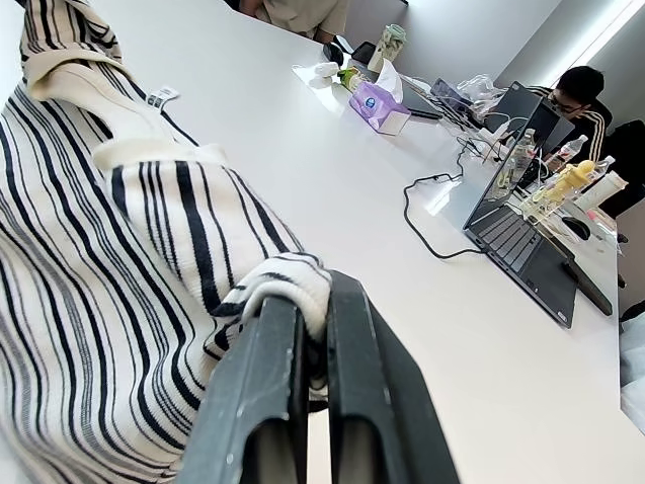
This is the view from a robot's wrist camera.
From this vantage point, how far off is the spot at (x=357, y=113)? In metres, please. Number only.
0.770
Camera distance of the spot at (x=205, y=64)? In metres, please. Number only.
0.554
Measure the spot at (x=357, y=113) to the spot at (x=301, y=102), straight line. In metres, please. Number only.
0.179
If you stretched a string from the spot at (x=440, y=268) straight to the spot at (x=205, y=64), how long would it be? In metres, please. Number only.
0.529
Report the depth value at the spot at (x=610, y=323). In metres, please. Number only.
0.646
